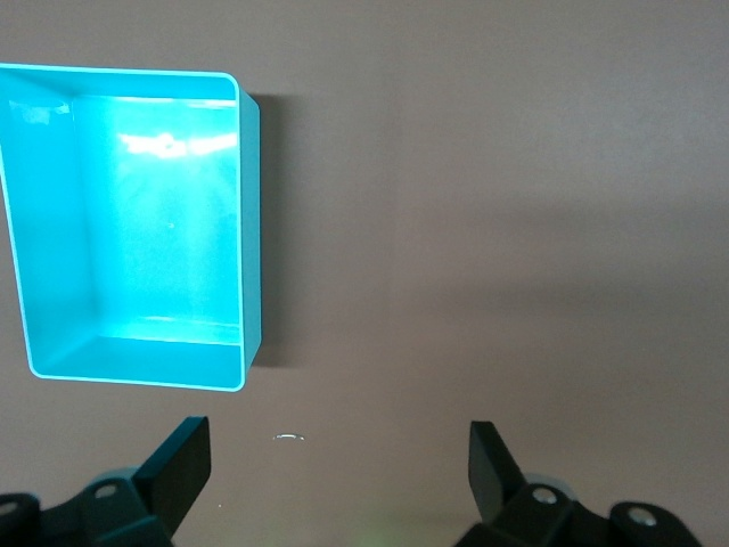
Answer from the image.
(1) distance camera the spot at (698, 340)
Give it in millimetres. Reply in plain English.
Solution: Looking through the camera, the spot at (698, 340) is about 550 millimetres away.
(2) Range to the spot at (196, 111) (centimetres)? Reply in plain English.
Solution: Measured from the camera, the spot at (196, 111) is 50.8 centimetres away.
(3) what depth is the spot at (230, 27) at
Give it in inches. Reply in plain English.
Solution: The camera sees the spot at (230, 27) at a depth of 19.1 inches.
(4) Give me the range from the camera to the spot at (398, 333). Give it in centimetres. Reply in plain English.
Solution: From where the picture was taken, the spot at (398, 333) is about 56.3 centimetres away.
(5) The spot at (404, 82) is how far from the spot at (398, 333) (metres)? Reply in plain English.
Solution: Measured point to point, the spot at (398, 333) and the spot at (404, 82) are 0.297 metres apart.
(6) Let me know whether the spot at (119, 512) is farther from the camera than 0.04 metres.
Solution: yes
